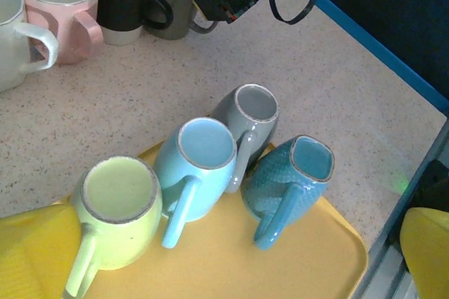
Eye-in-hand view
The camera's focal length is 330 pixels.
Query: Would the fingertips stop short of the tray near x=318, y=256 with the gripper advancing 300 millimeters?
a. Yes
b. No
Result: b.
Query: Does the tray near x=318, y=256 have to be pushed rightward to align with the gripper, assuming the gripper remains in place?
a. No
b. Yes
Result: a.
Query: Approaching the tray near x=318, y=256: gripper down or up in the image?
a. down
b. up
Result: a.
